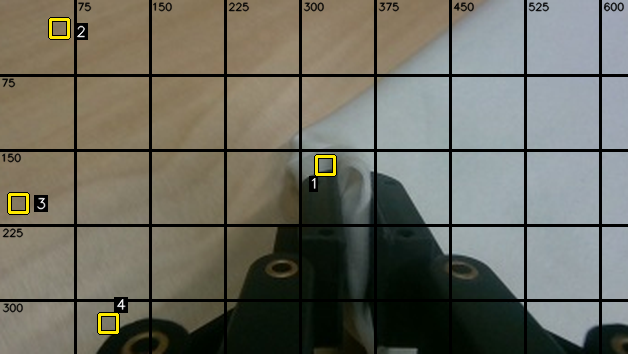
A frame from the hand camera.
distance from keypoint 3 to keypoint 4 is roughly 1.7 in
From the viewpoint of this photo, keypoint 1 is 4.1 in away.
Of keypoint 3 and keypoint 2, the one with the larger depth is keypoint 2.
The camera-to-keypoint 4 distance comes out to 3.8 in.
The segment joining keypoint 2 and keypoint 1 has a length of 4.2 in.
